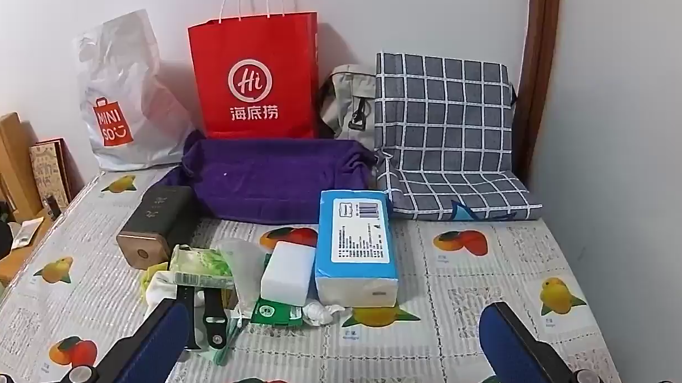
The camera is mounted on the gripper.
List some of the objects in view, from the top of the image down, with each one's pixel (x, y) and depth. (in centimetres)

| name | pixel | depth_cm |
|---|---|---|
| beige backpack | [347, 97] | 63.8 |
| white plastic bag | [133, 121] | 55.4 |
| gray plaid fabric | [443, 126] | 58.4 |
| purple cloth | [278, 181] | 60.1 |
| dark brown box | [165, 217] | 42.3 |
| white plastic bag | [245, 259] | 40.1 |
| blue tissue box | [355, 264] | 36.7 |
| green tissue pack | [196, 267] | 35.8 |
| white sponge | [286, 278] | 36.6 |

